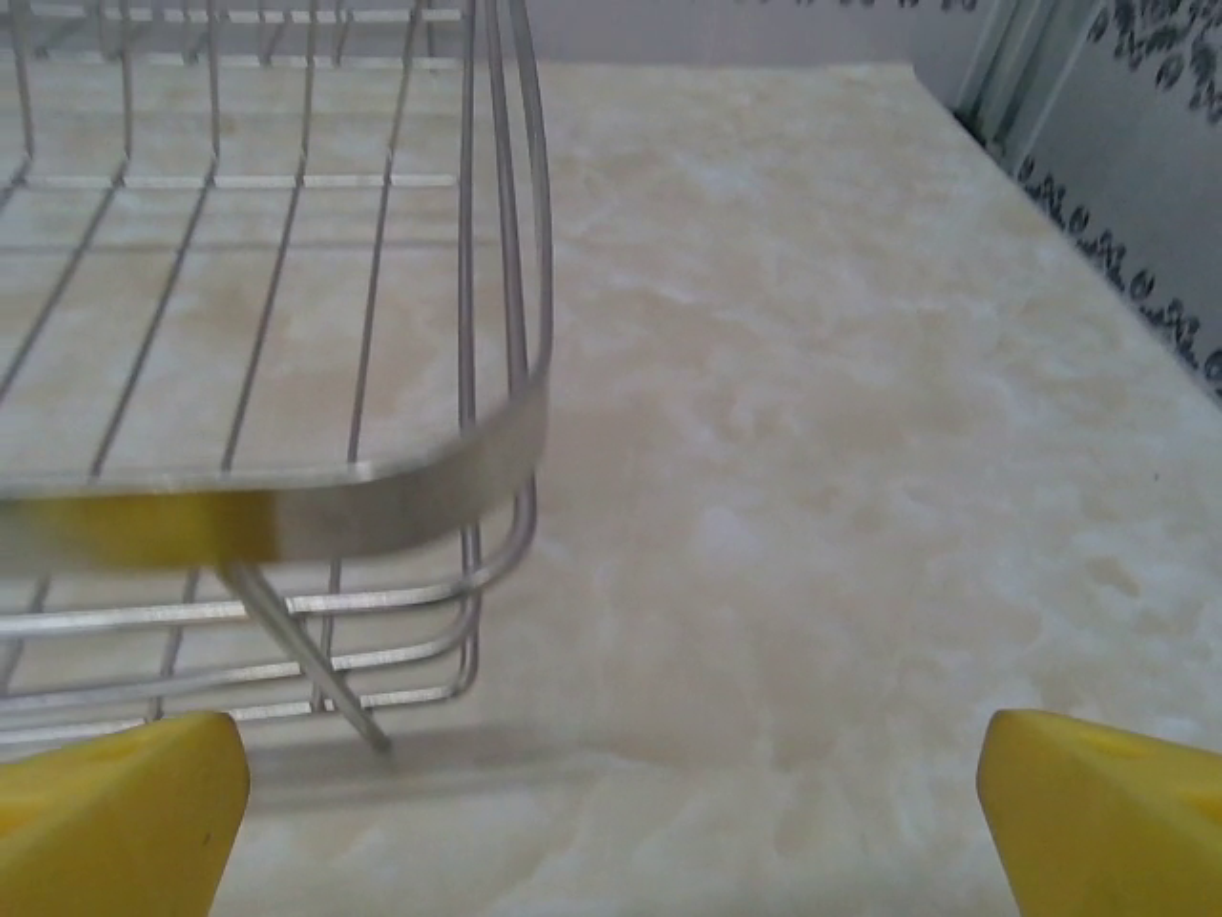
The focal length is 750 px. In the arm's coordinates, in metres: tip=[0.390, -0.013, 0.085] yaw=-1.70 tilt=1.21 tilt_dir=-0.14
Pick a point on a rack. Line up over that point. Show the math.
Rack: at (184, 247)
Spot straight below the gripper: (597, 903)
Gap right in the image ~ -0.157 m
Gap up in the image ~ 0.212 m
Image right, in the arm's axes = (cos(yaw), sin(yaw)) = (cos(-1.70), sin(-1.70)) = (-0.129, -0.992)
Image up, in the arm's axes = (-sin(yaw), cos(yaw)) = (0.992, -0.129)
Move = gap right * image right + gap up * image up = -0.157 * (-0.129, -0.992) + 0.212 * (0.992, -0.129) = (0.231, 0.128) m
Target = tip + move = (0.390, -0.013) + (0.231, 0.128) = (0.621, 0.115) m
Length of the move = sqrt(0.231**2 + 0.128**2) = 0.264 m
Lined up to begin with (within 0.02 m)? 0.264 >= 0.02, so no
